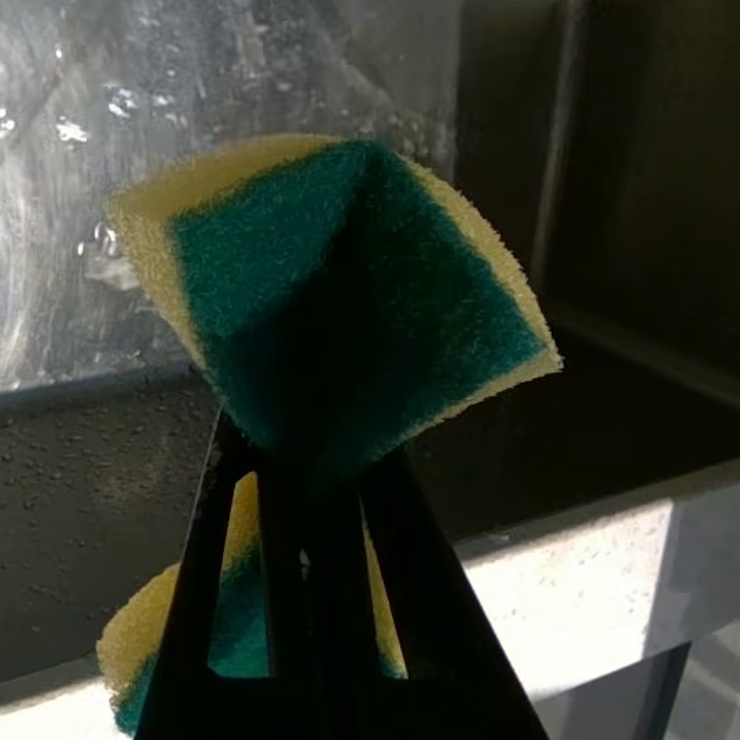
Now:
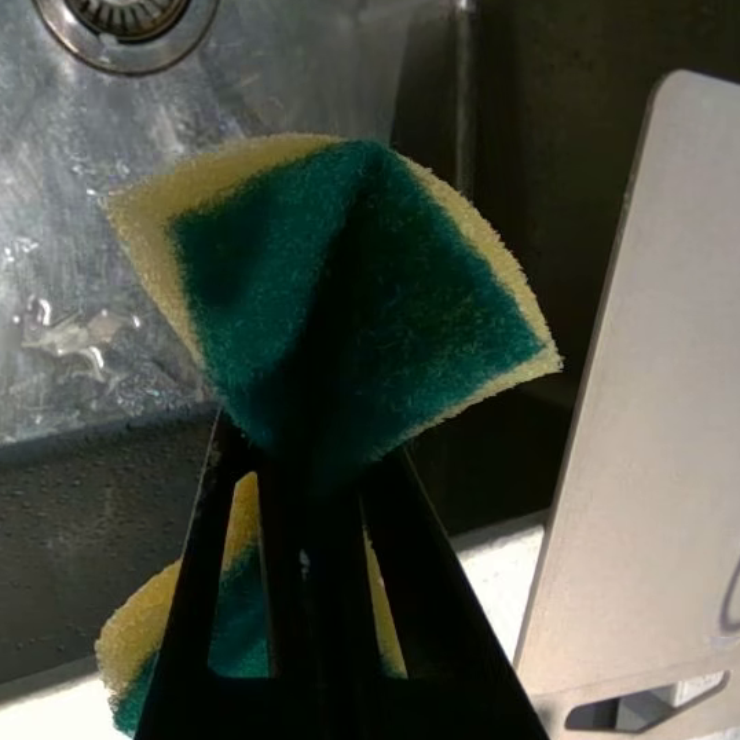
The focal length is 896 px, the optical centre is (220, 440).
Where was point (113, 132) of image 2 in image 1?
[196, 42]
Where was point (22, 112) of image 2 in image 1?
[99, 14]
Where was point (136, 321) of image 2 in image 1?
hidden
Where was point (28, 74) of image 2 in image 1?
out of view
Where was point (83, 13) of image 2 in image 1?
out of view
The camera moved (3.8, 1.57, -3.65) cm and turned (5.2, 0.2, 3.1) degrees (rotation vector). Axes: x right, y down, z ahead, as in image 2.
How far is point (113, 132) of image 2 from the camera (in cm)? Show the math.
In image 1: (196, 42)
Lens distortion: small
With the camera's turn undone = (196, 42) rotated by (-5.2, -0.2, -3.1) degrees = (175, 138)
Shift in x = 175 - 113 = 62 px
Pixels from centre = 175 - 220 = -45 px
Depth = (focal length * move right - pixels from centre * move ahead) / shift = (896 * 3.8 - (-45) * (-3.65)) / 62 = (3404.8 - 164.25) / 62 = 3240.55 / 62 = 52.3 cm
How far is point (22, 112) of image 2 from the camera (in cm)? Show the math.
In image 1: (99, 14)
Lens distortion: small
With the camera's turn undone = (99, 14) rotated by (-5.2, -0.2, -3.1) degrees = (80, 116)
Shift in x = 80 - 22 = 58 px
Pixels from centre = 80 - 220 = -140 px
Depth = (focal length * move right - pixels from centre * move ahead) / shift = (896 * 3.8 - (-140) * (-3.65)) / 58 = (3404.8 - 511) / 58 = 2893.8 / 58 = 49.9 cm
